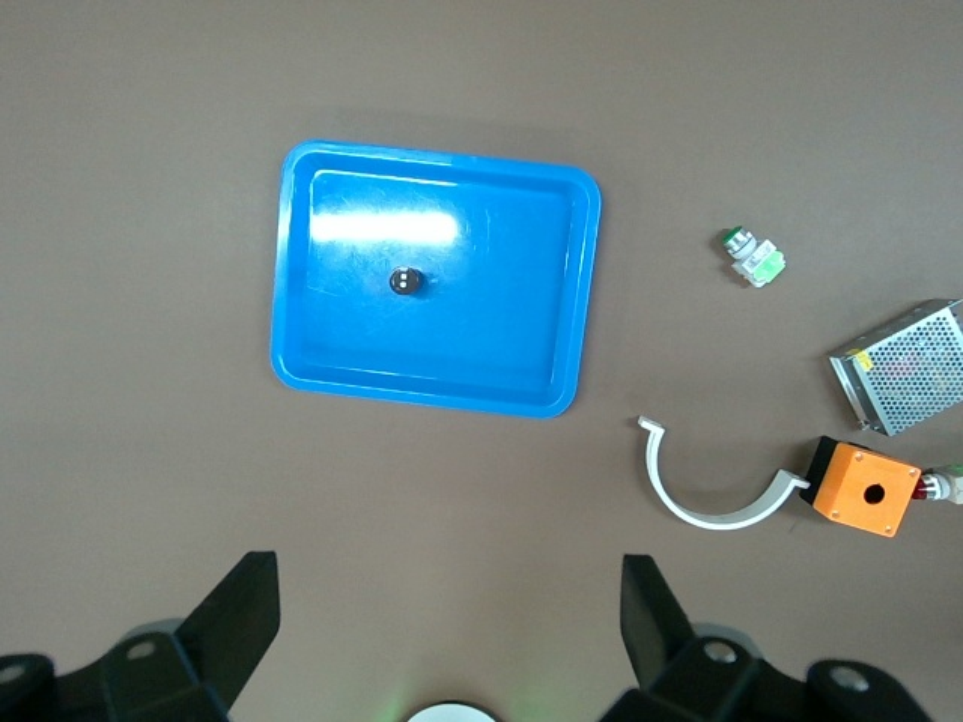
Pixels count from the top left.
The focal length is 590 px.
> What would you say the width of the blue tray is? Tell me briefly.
The width of the blue tray is 329 mm.
